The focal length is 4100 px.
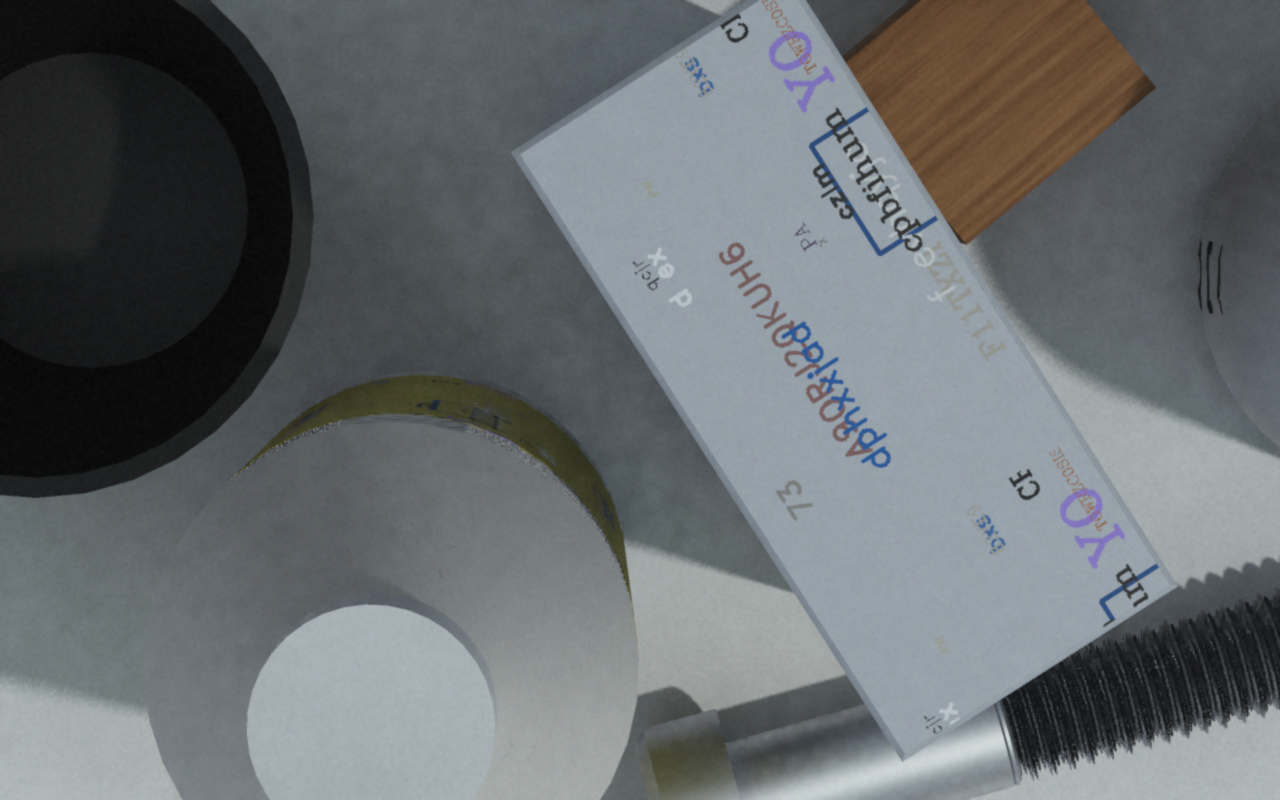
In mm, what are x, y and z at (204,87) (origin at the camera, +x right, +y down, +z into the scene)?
(-70, -50, 655)

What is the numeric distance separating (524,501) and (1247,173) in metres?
0.160

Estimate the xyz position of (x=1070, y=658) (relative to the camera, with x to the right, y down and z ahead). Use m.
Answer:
(0.070, 0.042, 0.665)

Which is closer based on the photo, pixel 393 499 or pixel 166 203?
pixel 393 499

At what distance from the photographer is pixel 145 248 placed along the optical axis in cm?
67.2

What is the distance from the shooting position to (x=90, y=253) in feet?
2.205

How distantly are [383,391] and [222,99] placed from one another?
0.191 ft

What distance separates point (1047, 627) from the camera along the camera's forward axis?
0.499 meters

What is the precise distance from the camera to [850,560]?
499 mm

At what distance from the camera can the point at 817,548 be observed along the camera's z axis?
49.8 cm

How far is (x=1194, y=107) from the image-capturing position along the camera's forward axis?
67.8 centimetres

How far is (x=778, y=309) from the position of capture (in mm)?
497

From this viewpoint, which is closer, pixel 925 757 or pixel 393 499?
pixel 393 499

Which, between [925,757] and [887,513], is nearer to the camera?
[887,513]

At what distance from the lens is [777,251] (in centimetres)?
49.6

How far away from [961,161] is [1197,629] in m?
0.092

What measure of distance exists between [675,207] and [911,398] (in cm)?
3.7
